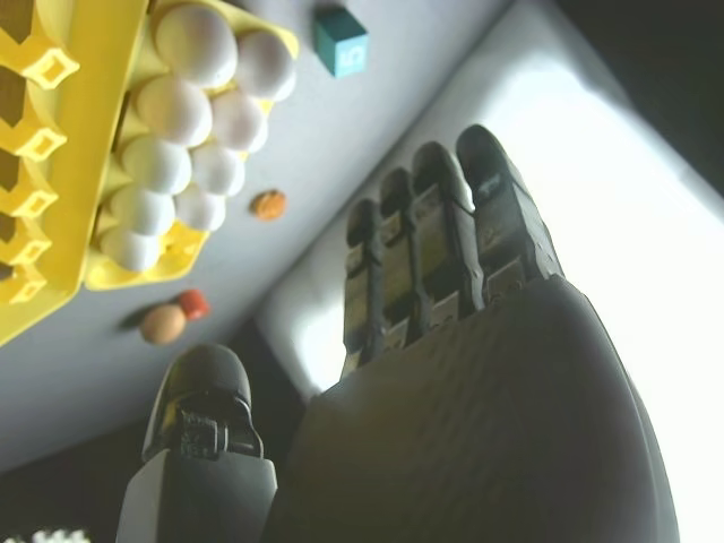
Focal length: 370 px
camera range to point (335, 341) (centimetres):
68.9
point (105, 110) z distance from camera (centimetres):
20.3
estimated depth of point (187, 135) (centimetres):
21.6
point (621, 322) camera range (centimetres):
40.6
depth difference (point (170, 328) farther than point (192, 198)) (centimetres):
22.4
